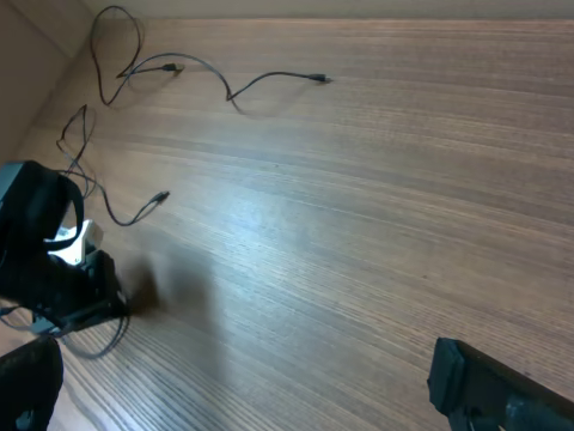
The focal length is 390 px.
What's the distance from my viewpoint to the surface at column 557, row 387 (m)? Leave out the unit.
0.325
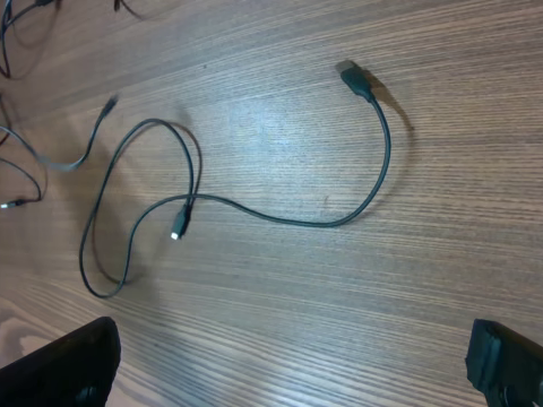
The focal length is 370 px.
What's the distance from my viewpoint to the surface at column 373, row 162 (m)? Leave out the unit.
0.286
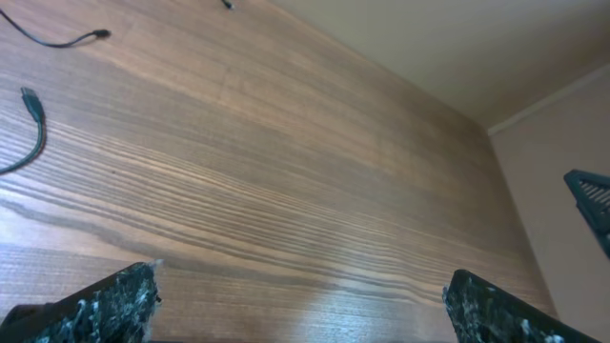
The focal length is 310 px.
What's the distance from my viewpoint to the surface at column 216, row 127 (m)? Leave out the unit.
0.499
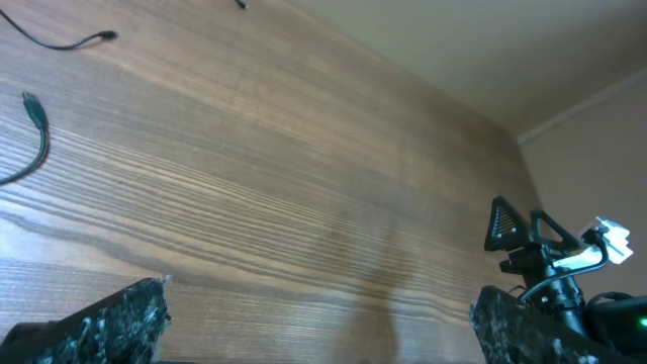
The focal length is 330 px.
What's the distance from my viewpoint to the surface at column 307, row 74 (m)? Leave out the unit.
0.666
